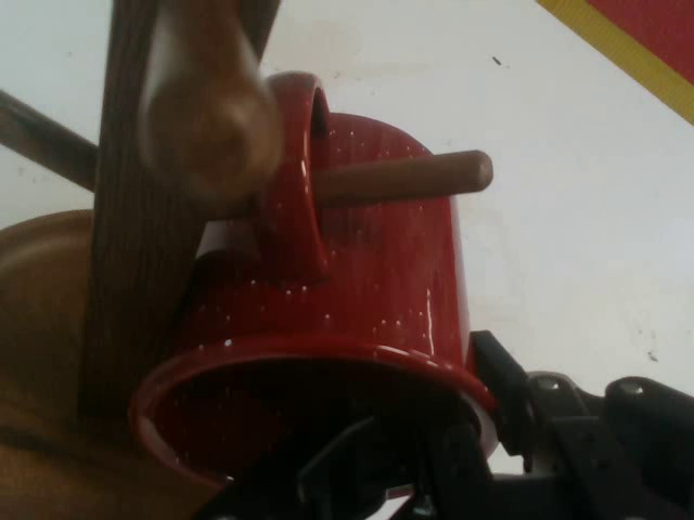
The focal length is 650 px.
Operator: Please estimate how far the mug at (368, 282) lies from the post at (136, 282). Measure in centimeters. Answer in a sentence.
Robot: In the real scene, the mug at (368, 282) and the post at (136, 282) are separated by 5.8 centimetres, point to point.
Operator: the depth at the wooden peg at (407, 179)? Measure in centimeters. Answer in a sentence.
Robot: Looking through the camera, the wooden peg at (407, 179) is about 13.8 centimetres away.
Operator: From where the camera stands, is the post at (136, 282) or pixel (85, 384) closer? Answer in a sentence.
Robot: Comparing how far the post at (136, 282) and pixel (85, 384) are from the camera, the nearer is the post at (136, 282).
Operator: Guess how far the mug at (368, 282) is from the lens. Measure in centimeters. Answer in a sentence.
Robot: The z-distance from the camera to the mug at (368, 282) is 14.1 centimetres.
